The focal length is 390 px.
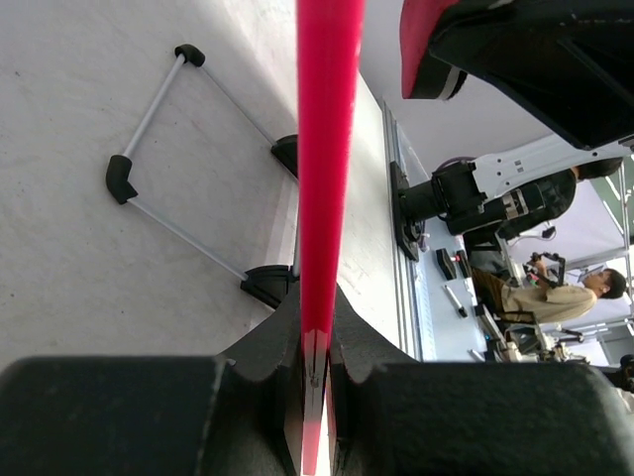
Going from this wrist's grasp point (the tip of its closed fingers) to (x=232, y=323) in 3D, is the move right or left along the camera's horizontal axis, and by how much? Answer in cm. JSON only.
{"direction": "left", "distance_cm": 5.3}

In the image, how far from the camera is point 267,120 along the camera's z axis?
345 mm

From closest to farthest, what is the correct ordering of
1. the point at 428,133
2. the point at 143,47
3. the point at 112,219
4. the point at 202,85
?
the point at 112,219 → the point at 143,47 → the point at 202,85 → the point at 428,133

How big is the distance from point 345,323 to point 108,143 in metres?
0.172

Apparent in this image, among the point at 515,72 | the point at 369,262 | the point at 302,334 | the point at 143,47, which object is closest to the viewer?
the point at 302,334

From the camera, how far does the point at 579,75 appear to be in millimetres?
121

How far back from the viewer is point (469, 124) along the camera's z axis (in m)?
0.893

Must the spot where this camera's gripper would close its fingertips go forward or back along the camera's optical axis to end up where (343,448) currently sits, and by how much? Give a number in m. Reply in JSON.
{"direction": "back", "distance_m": 0.086}

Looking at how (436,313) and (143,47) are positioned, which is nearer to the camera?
(143,47)

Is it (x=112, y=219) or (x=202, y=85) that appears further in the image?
(x=202, y=85)

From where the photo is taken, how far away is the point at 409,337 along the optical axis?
0.506 meters

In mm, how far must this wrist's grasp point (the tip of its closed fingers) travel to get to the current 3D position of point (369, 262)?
328

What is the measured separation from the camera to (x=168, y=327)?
0.201m

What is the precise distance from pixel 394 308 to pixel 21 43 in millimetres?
434

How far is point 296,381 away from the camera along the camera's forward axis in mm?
79

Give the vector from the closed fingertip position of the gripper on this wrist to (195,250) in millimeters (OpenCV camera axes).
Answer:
(-73, -13, 82)

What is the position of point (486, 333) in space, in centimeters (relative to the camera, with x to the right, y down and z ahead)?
(39.7, 21.3, 92.5)

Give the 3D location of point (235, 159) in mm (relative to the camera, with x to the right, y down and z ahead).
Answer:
(-64, -63, 289)

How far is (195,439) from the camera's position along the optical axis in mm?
30

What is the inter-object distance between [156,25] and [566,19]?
0.248m

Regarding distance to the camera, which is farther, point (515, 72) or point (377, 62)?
point (377, 62)

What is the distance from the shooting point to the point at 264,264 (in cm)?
28.3

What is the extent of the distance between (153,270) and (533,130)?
0.935 metres

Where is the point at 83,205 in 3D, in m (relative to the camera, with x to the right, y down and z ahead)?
(-0.111, -0.018, 0.181)

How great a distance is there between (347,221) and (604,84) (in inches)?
13.30

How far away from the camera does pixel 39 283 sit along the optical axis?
15.6 centimetres

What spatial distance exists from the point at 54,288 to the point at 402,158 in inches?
28.69
